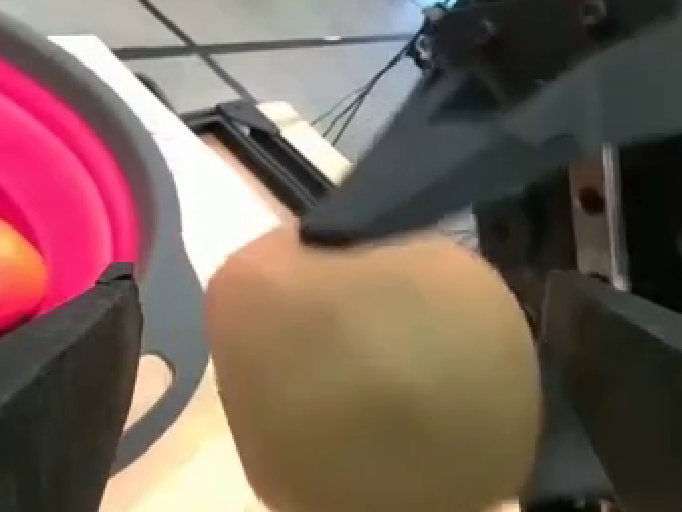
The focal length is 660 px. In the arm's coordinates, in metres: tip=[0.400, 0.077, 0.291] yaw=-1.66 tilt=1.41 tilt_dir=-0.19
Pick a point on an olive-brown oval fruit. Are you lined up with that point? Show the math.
Olive-brown oval fruit: at (368, 386)
Spot straight below the gripper: (342, 293)
Offset right in the image ≈ -0.003 m
Offset up in the image ≈ -0.026 m
Image right, in the arm's axes = (cos(yaw), sin(yaw)) = (cos(-1.66), sin(-1.66)) = (-0.089, -0.996)
Image up, in the arm's axes = (-sin(yaw), cos(yaw)) = (0.996, -0.089)
Move = offset right · image right + offset up · image up = -0.003 · (-0.089, -0.996) + (-0.026) · (0.996, -0.089) = (-0.026, 0.005) m
New position = tip + move = (0.400, 0.077) + (-0.026, 0.005) = (0.374, 0.082) m
Distance to move = √((-0.026)² + 0.005²) = 0.026 m
Lined up (within 0.02 m)? 0.026 ≥ 0.02, so no
